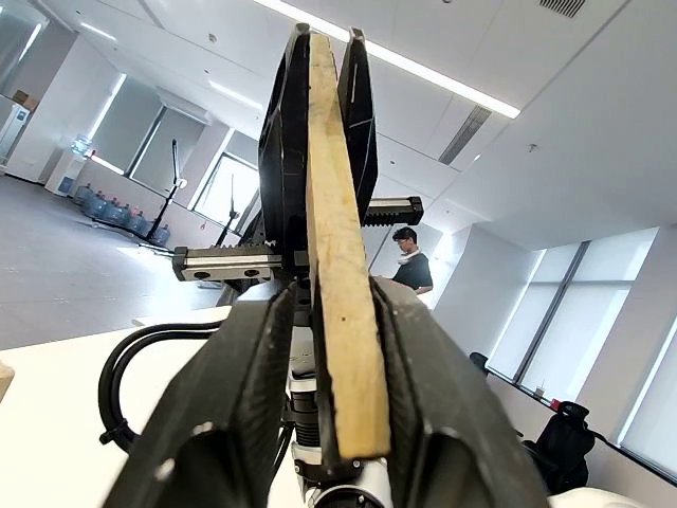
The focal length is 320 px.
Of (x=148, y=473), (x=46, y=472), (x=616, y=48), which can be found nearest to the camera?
(x=148, y=473)

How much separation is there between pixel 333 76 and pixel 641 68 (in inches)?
87.94

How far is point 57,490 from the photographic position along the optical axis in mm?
365

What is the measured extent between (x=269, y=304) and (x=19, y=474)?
50.5 centimetres

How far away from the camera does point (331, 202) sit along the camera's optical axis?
3.44 inches

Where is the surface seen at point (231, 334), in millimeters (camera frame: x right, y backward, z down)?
(-22, -65, 13)

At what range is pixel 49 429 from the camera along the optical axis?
433 millimetres

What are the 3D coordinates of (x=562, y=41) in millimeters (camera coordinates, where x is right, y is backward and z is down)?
(1123, -1591, -1142)

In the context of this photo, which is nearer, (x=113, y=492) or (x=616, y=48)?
(x=113, y=492)

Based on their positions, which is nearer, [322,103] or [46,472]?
[322,103]

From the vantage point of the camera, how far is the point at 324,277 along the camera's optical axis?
0.076m

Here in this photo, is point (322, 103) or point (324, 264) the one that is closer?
point (324, 264)

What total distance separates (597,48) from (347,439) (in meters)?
2.242

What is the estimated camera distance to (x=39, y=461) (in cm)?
38.3

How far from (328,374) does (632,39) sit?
2205 millimetres

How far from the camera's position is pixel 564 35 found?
1.554m

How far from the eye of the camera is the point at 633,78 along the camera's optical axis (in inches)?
62.60

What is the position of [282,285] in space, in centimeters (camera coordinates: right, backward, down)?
(-1.4, -8.0, 0.4)

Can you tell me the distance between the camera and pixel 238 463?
6.1 cm

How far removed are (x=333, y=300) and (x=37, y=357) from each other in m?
0.716

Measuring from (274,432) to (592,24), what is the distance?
2.158 meters

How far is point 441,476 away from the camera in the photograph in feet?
0.198

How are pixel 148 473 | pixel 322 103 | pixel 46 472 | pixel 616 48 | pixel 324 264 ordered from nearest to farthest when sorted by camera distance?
1. pixel 148 473
2. pixel 324 264
3. pixel 322 103
4. pixel 46 472
5. pixel 616 48
